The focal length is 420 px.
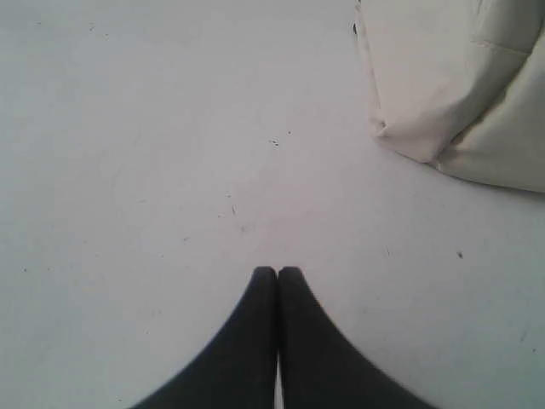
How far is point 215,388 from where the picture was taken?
2.52 inches

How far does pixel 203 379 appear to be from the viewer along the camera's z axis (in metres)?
0.066

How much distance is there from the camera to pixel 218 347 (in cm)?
7.7

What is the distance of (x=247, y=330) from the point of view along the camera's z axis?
0.083m

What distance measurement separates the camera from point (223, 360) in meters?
0.072

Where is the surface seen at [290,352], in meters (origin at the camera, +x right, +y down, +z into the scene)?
(0.004, 0.030, 0.077)

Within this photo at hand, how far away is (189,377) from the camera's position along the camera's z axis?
0.067m

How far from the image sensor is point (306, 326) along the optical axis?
0.276 ft

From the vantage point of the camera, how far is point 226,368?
0.070 metres

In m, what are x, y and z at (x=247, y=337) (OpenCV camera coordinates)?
(-0.004, 0.029, 0.080)

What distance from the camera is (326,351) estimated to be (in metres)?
0.075

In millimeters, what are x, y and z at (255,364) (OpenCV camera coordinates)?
(-3, 30, 72)
